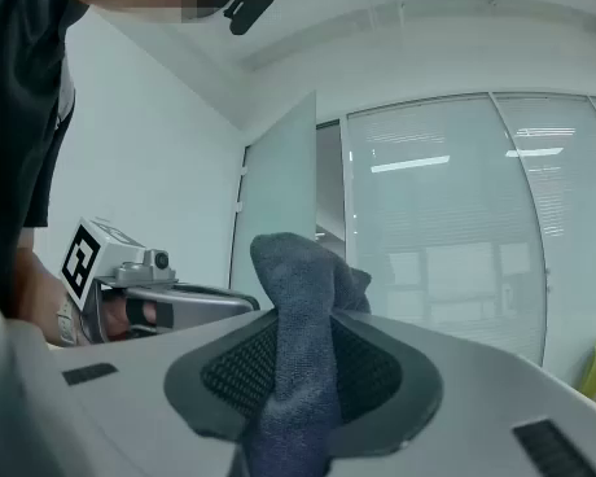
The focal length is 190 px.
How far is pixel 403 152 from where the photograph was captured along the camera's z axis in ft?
3.35

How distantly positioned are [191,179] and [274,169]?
0.62 m

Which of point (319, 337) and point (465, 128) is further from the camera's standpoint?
point (465, 128)

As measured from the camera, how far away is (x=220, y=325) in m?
0.09

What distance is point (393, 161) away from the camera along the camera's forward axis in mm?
1046

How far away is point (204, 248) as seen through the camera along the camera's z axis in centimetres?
139.1

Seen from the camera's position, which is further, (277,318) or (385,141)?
(385,141)

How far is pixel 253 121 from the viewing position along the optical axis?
169.9 cm

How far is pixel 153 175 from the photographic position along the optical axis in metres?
1.05

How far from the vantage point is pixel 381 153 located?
3.563 ft

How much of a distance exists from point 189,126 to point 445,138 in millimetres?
1761

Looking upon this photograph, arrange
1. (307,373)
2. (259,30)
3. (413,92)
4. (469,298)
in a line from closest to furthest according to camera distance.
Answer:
(307,373)
(469,298)
(413,92)
(259,30)

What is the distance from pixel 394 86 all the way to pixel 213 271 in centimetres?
195.0

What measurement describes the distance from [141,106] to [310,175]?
1209mm

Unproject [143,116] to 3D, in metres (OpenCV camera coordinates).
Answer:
(-1.021, -0.755, 0.924)

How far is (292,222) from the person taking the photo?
1011 mm

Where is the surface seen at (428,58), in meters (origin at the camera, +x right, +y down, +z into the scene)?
(1.005, -1.332, 0.939)

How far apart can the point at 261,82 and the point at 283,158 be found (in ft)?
4.61

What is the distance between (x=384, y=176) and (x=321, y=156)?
508mm

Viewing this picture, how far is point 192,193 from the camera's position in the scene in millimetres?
1297

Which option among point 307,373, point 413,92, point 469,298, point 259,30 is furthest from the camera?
point 259,30

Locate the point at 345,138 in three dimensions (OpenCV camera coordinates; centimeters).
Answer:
(32.5, -68.2, 120.3)

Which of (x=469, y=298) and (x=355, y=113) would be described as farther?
(x=355, y=113)
